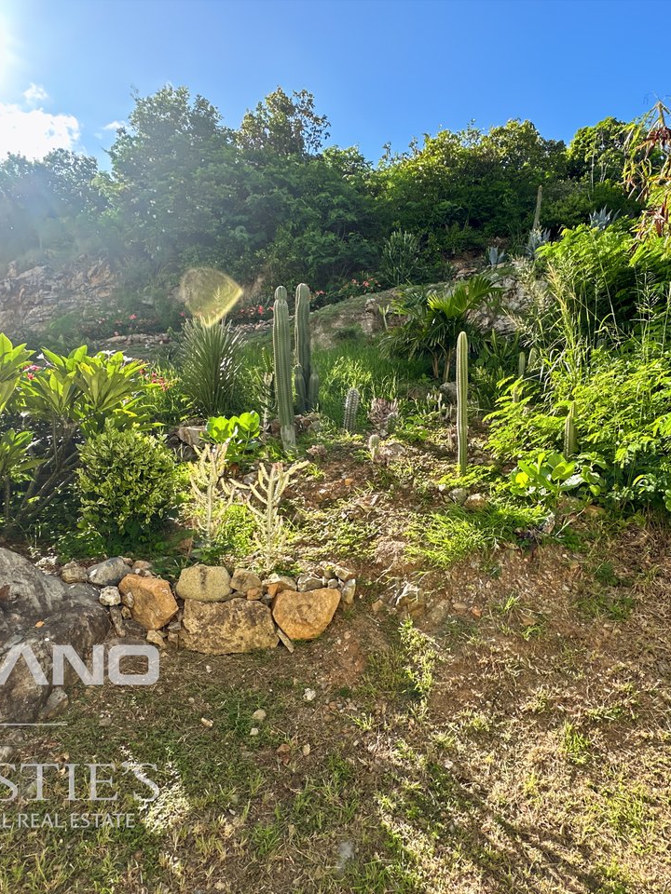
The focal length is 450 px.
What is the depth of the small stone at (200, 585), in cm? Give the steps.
Edge pixels: (175, 586), (232, 590)
Real size ≈ 31.5 cm
Size in pixels = √((232 − 175)² + (590 − 586)²) = 57 px
Distance from the camera = focal length × real size / size in pixels = 450 × 31.5 / 57 = 248.7 cm
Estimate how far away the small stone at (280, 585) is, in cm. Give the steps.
Edge pixels: (265, 590), (294, 581)
Real size ≈ 17.5 cm
Size in pixels = √((294 − 265)² + (590 − 581)²) = 30 px
Distance from the camera = focal length × real size / size in pixels = 450 × 17.5 / 30 = 262.5 cm
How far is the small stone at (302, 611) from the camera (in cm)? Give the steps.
Edge pixels: (271, 610), (336, 610)
Real size ≈ 36.4 cm
Size in pixels = 336 − 271 = 65 px
Distance from the camera = focal length × real size / size in pixels = 450 × 36.4 / 65 = 252.0 cm
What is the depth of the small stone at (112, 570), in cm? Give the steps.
Edge pixels: (89, 582), (129, 563)
Real size ≈ 24.9 cm
Size in pixels = √((129 − 89)² + (582 − 563)²) = 44 px
Distance from the camera = focal length × real size / size in pixels = 450 × 24.9 / 44 = 254.7 cm
